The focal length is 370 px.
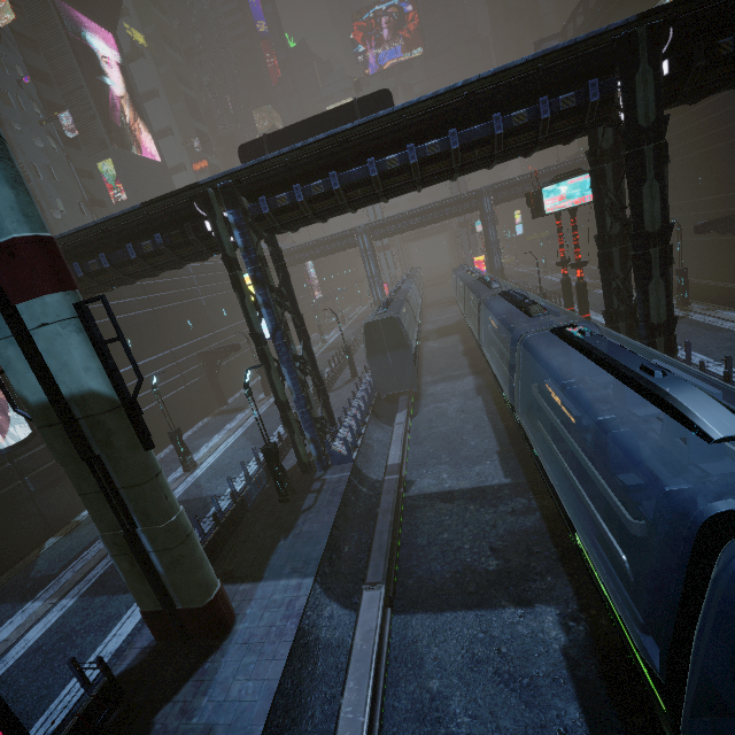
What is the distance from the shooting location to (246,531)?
13.7 metres

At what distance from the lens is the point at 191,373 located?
94.4 ft

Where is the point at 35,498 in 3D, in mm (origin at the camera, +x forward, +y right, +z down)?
(17172, -15535, 6144)

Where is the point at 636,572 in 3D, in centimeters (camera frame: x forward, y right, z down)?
(651, 477, 363)

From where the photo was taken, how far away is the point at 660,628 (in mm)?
5902

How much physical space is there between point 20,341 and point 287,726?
9.59 meters

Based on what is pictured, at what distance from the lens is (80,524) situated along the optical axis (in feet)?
58.4

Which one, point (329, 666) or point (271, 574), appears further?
point (271, 574)

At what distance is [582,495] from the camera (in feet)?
24.6

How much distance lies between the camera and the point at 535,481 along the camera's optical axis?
44.5ft

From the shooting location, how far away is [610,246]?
14.1 metres

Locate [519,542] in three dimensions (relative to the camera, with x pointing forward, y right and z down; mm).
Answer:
(11211, 4642, 5343)

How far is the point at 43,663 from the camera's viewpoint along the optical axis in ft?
34.1

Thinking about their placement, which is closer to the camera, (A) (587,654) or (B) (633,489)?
(B) (633,489)

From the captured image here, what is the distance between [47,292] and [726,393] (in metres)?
19.8

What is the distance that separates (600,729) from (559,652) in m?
1.40

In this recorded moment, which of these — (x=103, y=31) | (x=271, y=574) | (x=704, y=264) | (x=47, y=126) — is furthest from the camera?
(x=103, y=31)

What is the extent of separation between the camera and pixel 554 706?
23.9 feet

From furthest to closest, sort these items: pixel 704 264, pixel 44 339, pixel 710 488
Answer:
pixel 704 264 > pixel 44 339 > pixel 710 488

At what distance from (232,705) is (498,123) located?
16542 mm

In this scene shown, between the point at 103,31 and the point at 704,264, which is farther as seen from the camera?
the point at 103,31

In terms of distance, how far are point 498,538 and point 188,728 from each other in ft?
29.7

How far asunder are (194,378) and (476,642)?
2669cm
